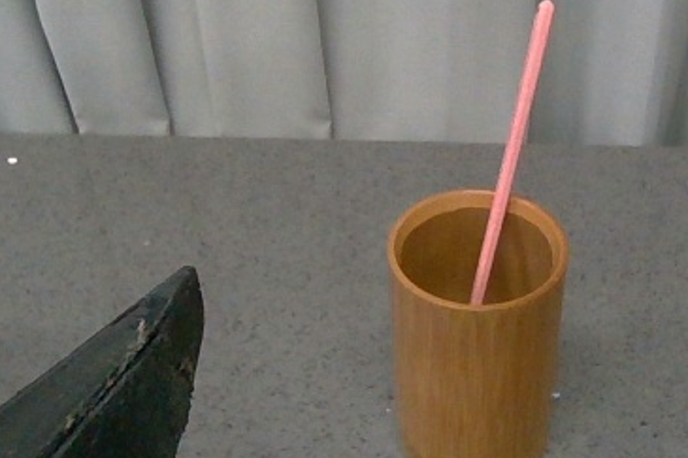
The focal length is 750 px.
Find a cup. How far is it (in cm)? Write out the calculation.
Location: (474, 364)
Endpoints: (394, 342), (556, 342)
Size in pixels = 556 - 394 = 162 px
Real size ≈ 7.3 cm
Depth = focal length · real size / size in pixels = 750 · 7.3 / 162 = 33.8 cm
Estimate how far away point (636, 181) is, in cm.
59.8
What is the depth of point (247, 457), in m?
0.389
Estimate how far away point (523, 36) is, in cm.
60.5
